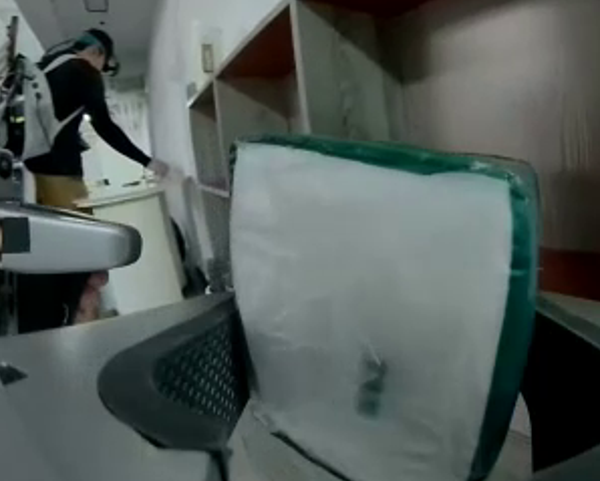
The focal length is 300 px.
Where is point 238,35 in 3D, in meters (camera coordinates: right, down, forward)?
(-0.183, -0.486, 0.660)

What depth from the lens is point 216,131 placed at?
0.801 metres

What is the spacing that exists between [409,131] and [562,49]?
191mm

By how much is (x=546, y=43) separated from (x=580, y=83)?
46 millimetres

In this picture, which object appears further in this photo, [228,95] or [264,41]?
[228,95]

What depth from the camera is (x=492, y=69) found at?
0.204 meters

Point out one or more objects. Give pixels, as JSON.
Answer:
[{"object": "pack", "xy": [383, 306]}]

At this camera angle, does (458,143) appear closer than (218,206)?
Yes

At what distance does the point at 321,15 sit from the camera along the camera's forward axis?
0.792 ft

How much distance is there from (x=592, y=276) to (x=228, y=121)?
0.565m

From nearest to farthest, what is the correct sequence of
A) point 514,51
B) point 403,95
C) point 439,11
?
point 514,51 → point 439,11 → point 403,95

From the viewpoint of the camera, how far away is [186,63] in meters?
1.258

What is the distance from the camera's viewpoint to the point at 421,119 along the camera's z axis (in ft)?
0.973

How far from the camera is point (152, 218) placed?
145.5cm

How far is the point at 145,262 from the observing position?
4.936 ft

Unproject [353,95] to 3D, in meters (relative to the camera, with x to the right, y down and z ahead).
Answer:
(0.048, -0.143, 0.277)

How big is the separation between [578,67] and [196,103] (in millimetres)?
781

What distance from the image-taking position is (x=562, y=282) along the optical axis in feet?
0.723
